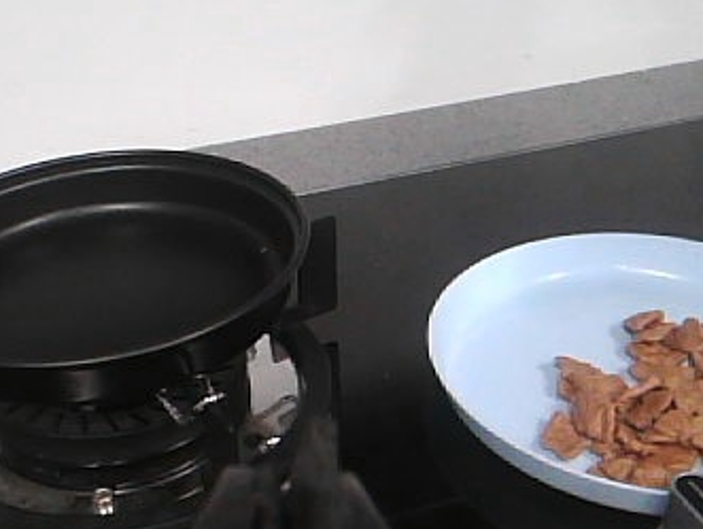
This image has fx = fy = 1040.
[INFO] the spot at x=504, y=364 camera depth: 46 centimeters
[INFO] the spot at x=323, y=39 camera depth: 69 centimeters
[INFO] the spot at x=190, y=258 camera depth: 43 centimeters
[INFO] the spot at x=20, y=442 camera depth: 38 centimeters
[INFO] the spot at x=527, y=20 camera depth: 74 centimeters
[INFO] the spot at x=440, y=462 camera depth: 41 centimeters
